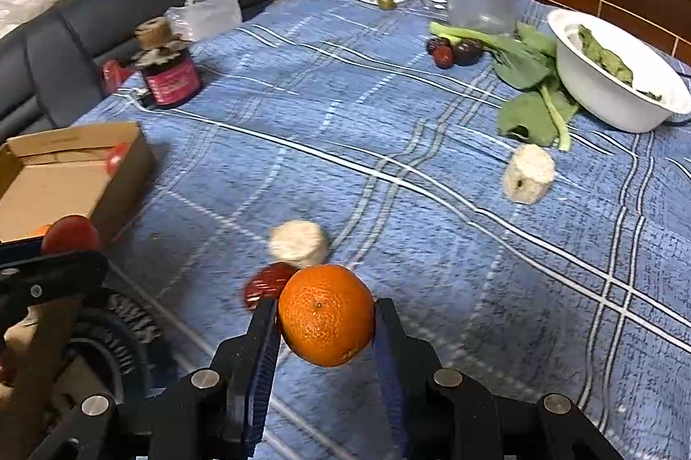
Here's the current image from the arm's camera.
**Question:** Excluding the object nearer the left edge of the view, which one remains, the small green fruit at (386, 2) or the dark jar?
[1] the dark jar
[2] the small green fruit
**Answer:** 2

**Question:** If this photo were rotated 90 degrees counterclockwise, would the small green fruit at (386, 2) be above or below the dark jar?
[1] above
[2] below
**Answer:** 1

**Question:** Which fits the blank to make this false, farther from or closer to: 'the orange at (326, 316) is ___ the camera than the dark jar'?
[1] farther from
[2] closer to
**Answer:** 1

